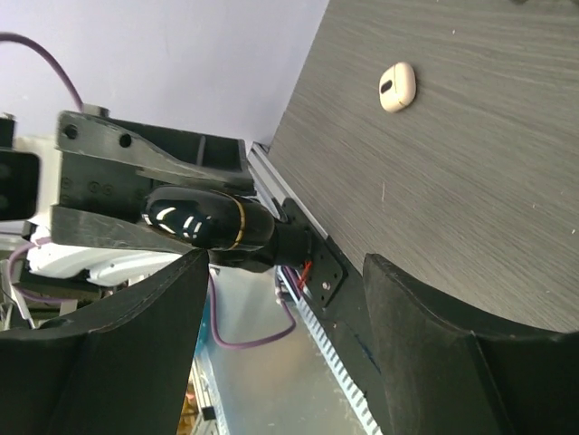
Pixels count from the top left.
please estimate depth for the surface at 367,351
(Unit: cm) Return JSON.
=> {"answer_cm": 41.0}
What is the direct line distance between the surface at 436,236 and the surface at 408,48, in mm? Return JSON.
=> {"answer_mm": 233}
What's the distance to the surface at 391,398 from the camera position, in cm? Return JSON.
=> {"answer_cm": 10.7}
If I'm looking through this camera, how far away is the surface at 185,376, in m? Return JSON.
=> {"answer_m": 0.117}
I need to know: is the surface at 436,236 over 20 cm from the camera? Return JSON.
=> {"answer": true}
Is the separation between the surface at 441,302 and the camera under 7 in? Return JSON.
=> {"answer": true}
